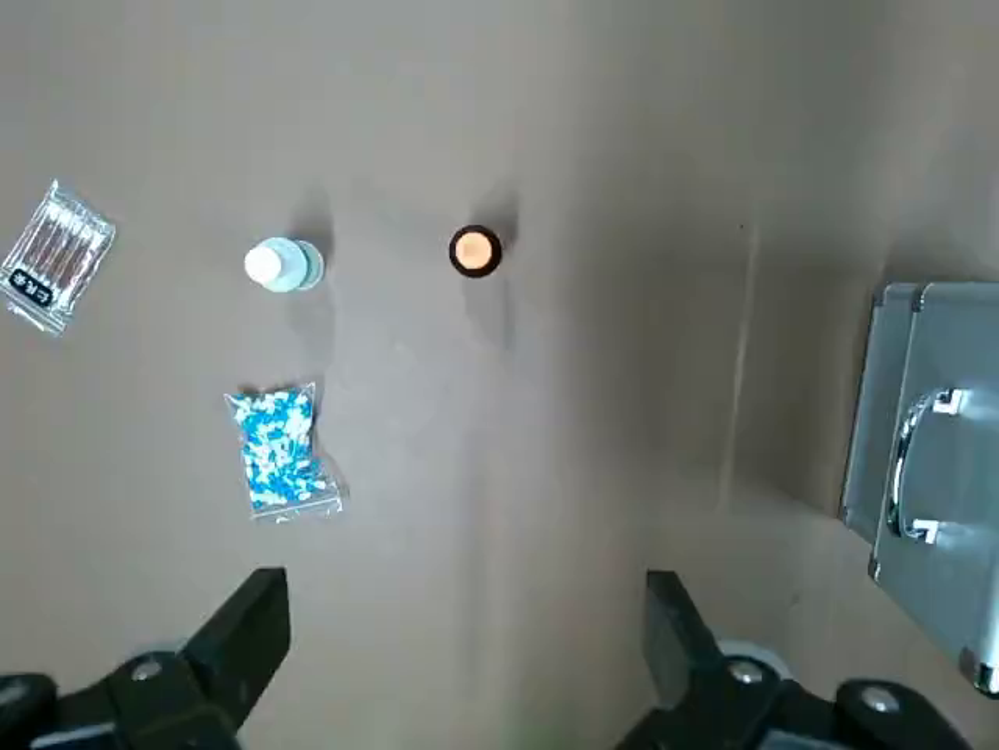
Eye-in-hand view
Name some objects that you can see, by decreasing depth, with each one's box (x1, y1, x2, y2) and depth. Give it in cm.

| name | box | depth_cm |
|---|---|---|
| clear plastic packet | [225, 383, 345, 522] | 60.5 |
| clear plastic packet | [0, 181, 116, 336] | 57.3 |
| white bottle | [244, 238, 325, 294] | 48.4 |

